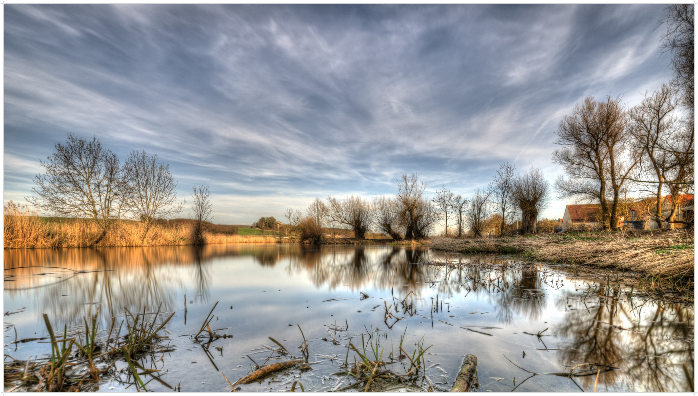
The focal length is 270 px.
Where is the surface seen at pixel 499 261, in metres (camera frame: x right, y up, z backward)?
(5.38, -2.27, -9.62)

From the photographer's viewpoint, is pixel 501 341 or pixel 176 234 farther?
pixel 176 234

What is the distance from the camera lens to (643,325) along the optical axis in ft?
9.46

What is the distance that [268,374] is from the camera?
1975 mm

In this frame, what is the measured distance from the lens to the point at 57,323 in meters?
3.25

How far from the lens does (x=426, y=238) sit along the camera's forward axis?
26.8m

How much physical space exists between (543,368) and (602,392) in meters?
0.36

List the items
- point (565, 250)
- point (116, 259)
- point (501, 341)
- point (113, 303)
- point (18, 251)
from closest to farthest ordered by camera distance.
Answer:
point (501, 341)
point (113, 303)
point (565, 250)
point (116, 259)
point (18, 251)

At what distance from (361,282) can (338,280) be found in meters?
0.64

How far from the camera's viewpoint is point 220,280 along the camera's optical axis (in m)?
6.56

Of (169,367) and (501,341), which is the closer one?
(169,367)

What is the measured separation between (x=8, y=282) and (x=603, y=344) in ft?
32.6

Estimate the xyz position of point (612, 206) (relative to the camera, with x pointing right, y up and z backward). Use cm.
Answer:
(1683, -55, -1723)

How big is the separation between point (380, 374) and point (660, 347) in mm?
2496

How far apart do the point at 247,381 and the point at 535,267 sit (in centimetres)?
815

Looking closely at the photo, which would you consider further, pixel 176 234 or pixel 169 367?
pixel 176 234

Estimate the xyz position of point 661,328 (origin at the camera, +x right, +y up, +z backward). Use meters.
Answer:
(3.21, -1.34, -2.77)

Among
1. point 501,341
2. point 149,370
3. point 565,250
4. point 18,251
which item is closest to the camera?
point 149,370

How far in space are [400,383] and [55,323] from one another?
4.12 meters

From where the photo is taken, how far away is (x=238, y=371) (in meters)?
2.05

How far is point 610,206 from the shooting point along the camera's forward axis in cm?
1770

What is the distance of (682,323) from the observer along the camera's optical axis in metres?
2.90

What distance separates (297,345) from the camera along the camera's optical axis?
2523mm
